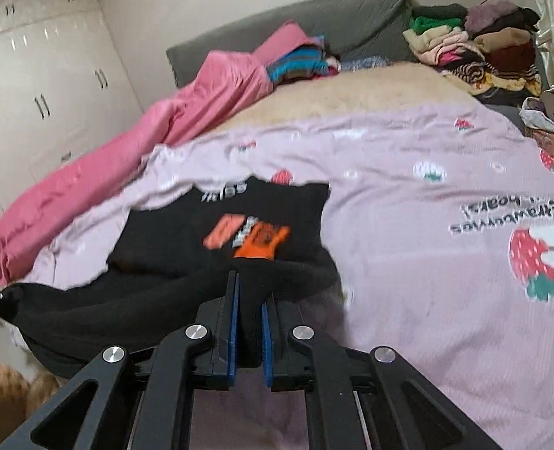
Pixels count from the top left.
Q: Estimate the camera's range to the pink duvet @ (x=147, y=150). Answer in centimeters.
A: approximately 88.2 centimeters
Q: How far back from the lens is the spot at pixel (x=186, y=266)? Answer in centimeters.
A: approximately 35.4 centimeters
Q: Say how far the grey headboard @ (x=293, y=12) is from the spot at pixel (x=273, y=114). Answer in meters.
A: approximately 1.326 meters
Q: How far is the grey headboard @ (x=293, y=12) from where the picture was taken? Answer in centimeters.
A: approximately 158.1 centimeters
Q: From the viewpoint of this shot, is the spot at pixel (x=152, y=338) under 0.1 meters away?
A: no
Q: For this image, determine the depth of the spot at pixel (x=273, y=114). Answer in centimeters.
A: approximately 102.7 centimeters
